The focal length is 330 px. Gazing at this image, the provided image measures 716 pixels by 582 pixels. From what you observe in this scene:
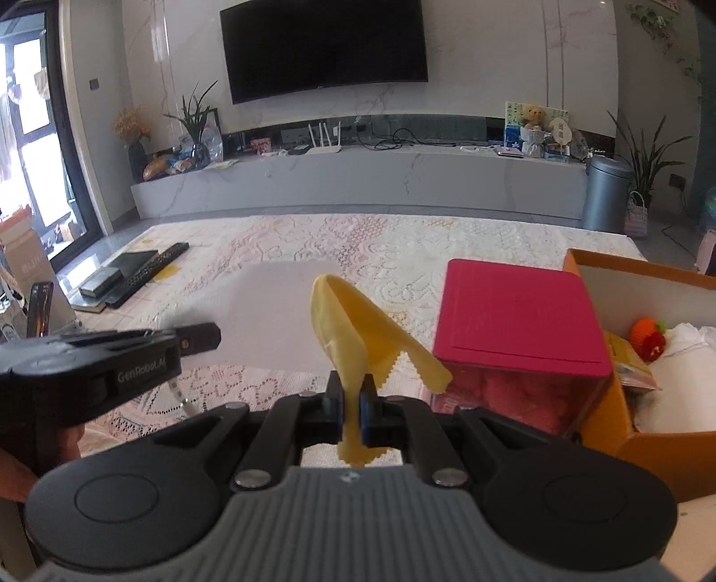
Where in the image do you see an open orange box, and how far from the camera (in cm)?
(627, 268), 25.7 cm

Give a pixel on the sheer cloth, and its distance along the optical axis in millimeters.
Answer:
[278,313], 217 millimeters

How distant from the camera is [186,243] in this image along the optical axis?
0.640m

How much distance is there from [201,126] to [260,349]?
7.449ft

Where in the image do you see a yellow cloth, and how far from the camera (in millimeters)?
[353, 331], 125 millimeters

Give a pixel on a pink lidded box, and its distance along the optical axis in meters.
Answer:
[514, 308], 0.212 meters

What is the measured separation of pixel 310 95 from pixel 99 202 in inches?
72.94

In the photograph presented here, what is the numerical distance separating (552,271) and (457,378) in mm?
129

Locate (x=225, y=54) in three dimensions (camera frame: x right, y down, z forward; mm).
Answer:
(-789, -1530, 1545)

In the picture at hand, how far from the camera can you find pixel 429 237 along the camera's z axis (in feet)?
1.832

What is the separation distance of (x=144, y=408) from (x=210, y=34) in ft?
7.714

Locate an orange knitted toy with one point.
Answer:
(648, 337)

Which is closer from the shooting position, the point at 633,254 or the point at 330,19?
the point at 633,254

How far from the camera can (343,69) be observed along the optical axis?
1525 mm

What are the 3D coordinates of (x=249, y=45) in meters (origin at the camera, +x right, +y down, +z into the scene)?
(-0.620, -1.531, 1.495)

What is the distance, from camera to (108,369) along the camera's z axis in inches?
3.82

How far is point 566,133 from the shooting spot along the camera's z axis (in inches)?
55.63

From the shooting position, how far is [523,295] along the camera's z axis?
22.2cm

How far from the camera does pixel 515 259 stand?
476 mm

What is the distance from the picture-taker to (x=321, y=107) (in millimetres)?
1764

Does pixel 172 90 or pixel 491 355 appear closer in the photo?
pixel 491 355

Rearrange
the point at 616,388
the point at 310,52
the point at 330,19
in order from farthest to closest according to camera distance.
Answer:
the point at 310,52
the point at 330,19
the point at 616,388
